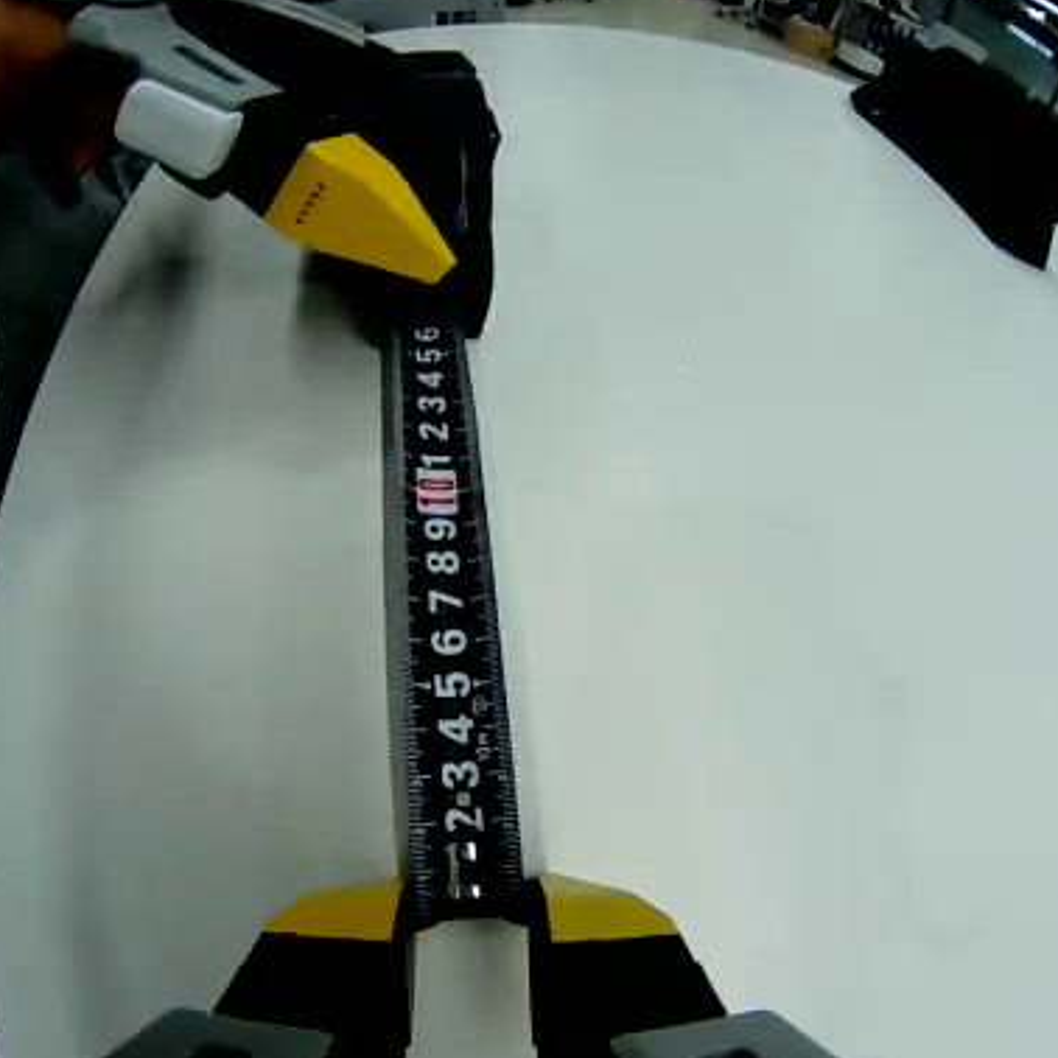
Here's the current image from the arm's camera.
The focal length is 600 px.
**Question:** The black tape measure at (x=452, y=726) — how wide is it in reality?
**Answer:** I'd estimate 2.3 cm.

